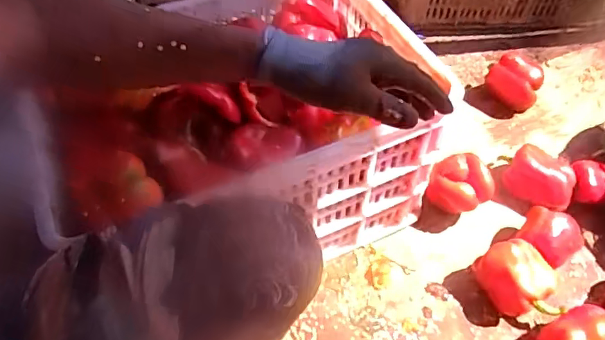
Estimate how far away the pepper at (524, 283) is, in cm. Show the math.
Endpoints: (475, 277), (558, 277)
Actual size ≈ 12.2 cm
Apparent size = 558 - 475 = 83 px
Focal length ≈ 500 px
Depth = focal length * actual size / apparent size = 500 * 12.2 / 83 = 73.5 cm
